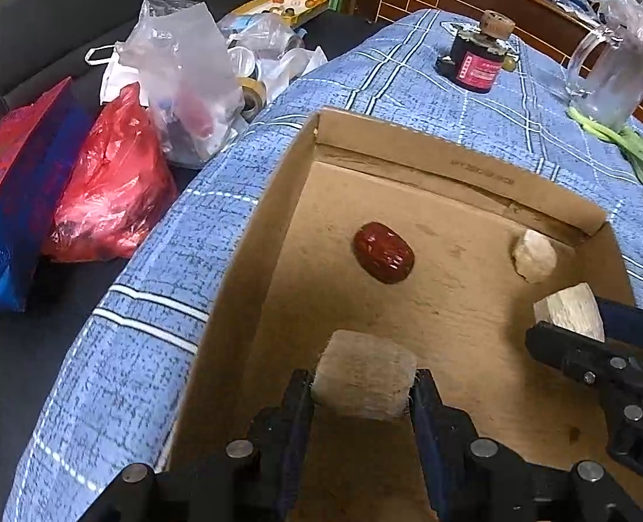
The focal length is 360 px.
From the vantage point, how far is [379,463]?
12.2 cm

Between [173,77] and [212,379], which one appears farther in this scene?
[173,77]

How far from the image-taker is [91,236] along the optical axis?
0.459 meters

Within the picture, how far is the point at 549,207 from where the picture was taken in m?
0.191

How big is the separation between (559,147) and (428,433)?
0.336 metres

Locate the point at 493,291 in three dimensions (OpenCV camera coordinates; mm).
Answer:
(92, 16, 176)

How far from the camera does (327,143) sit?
0.645 feet

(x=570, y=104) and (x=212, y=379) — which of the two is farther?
(x=570, y=104)

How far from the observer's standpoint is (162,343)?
136 mm

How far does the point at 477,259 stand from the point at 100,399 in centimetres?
20.0

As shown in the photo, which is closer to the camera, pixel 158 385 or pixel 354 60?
pixel 158 385

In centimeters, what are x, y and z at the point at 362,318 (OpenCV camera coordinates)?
(1.8, 2.6, 15.7)

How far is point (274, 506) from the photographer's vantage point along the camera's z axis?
6.2 centimetres

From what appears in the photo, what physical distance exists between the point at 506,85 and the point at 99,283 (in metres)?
0.629

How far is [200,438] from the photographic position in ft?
0.339

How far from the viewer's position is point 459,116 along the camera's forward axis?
0.280 meters

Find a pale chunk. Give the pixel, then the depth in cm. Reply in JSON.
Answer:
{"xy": [365, 373], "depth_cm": 10.5}

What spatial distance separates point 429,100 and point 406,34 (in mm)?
164
